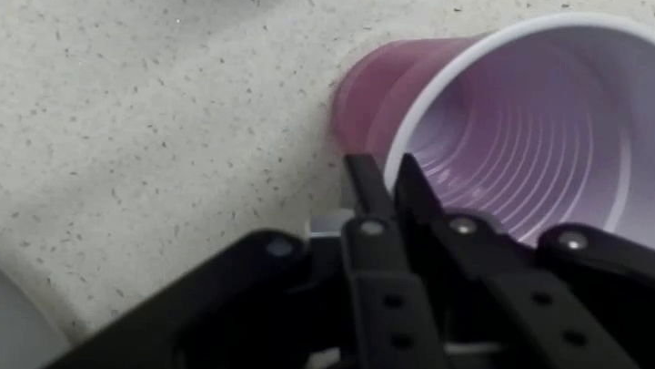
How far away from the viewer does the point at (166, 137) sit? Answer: Around 270mm.
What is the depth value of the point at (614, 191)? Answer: Around 204mm.
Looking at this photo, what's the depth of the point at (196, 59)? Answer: Around 262mm.
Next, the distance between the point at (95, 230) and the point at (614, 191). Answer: Around 198mm.
